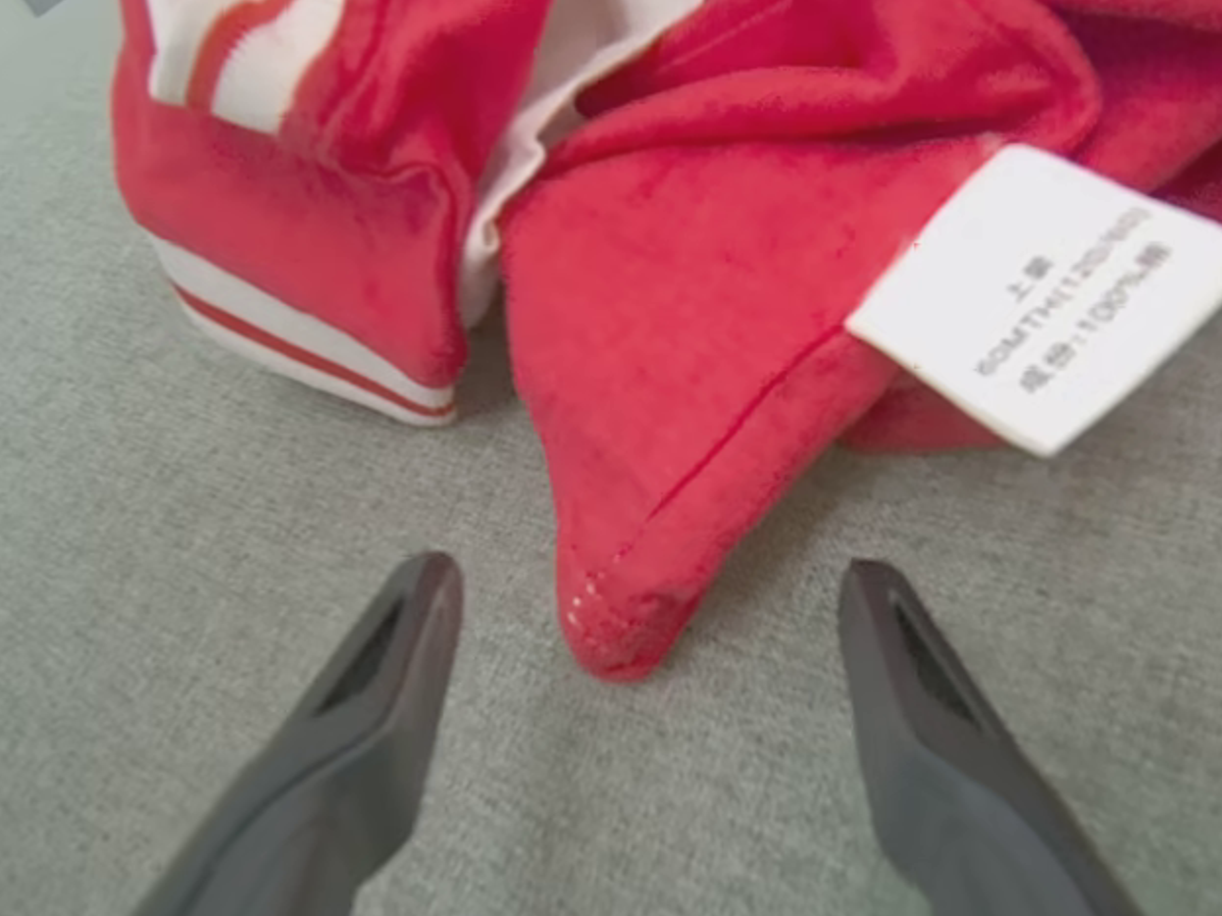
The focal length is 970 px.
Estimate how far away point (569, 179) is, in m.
0.137
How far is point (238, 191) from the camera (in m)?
0.144
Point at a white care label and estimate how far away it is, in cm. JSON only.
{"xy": [1060, 277], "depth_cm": 10.0}
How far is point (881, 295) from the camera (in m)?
0.111
